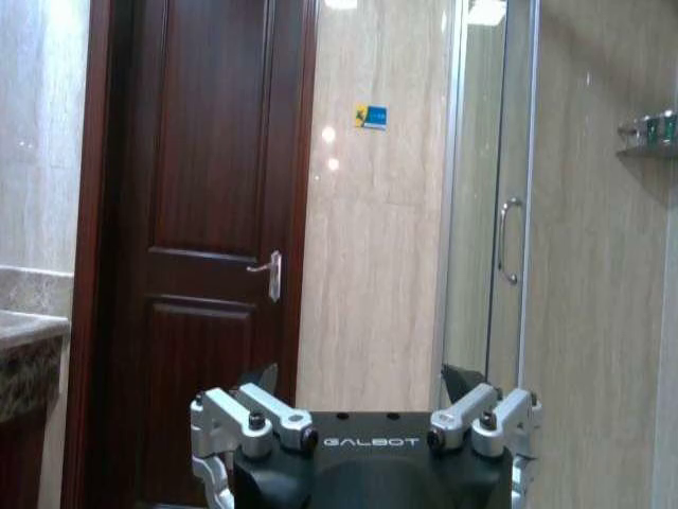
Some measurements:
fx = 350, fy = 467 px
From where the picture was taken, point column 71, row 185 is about one hundred twenty-seven centimetres away.
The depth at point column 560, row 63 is one hundred thirty-two centimetres.
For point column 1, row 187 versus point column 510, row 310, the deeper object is point column 1, row 187.
